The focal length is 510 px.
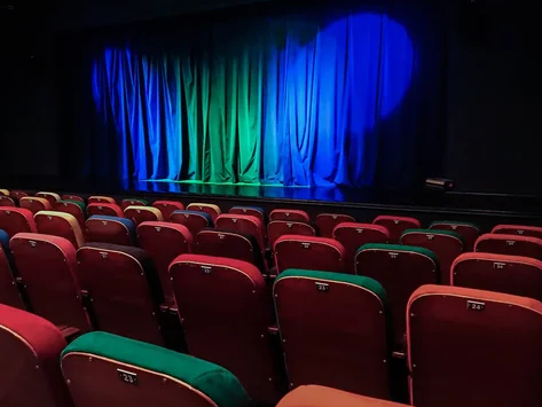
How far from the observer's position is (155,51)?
10.2 m

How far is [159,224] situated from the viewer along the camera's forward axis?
3.14 meters

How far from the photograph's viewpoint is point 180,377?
95cm

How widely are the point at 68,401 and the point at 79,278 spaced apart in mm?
1263

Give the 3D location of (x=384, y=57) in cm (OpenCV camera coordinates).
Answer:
(180, -232, 820)

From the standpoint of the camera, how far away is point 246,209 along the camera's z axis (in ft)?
15.7

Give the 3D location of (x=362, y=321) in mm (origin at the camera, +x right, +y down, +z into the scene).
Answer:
(315, 406, 1783)

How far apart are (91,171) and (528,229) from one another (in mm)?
9052

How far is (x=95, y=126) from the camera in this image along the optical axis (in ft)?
35.6

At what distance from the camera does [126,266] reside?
89.0 inches

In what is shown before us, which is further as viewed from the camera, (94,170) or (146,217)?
(94,170)

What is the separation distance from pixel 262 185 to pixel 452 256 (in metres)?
6.74

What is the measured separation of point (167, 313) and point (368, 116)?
6.70 metres

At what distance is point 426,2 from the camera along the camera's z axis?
302 inches

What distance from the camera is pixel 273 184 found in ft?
31.5

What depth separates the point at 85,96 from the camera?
427 inches

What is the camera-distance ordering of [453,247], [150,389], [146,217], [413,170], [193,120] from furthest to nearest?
1. [193,120]
2. [413,170]
3. [146,217]
4. [453,247]
5. [150,389]

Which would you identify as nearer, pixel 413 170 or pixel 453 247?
pixel 453 247

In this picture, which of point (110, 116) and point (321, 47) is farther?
point (110, 116)

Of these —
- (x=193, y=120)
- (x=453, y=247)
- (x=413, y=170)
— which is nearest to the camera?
(x=453, y=247)

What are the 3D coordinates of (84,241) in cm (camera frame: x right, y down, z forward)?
(-128, 26, 350)

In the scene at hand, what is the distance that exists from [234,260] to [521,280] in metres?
1.26

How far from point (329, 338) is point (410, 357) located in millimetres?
293
